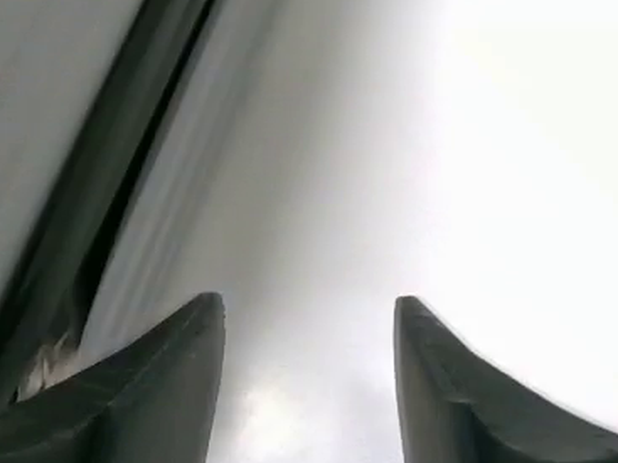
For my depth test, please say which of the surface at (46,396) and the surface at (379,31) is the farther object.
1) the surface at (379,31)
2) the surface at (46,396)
1)
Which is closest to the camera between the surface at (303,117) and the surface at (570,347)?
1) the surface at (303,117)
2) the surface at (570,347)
2)
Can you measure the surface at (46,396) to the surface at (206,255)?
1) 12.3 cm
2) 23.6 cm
2)
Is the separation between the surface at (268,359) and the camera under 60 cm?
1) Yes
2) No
1)
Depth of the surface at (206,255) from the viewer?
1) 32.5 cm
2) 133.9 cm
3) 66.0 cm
1)
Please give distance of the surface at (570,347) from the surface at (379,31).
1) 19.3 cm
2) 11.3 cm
1)
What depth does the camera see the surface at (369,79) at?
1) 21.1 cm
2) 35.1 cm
2)
